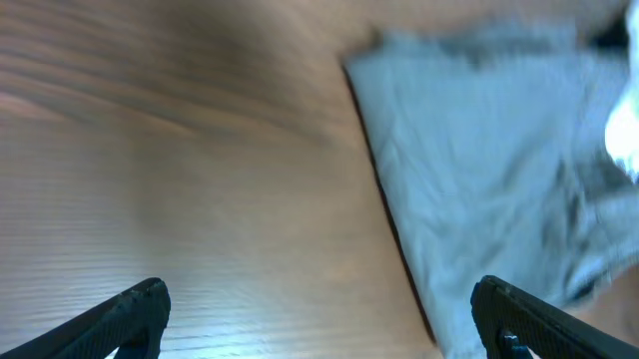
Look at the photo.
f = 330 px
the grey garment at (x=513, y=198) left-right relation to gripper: Right.
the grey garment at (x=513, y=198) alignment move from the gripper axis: Right by 20.2cm, down by 9.5cm.
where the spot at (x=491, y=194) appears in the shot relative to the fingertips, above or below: Above.
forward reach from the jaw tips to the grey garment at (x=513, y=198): 22.6cm.
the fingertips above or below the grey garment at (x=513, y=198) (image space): Below.
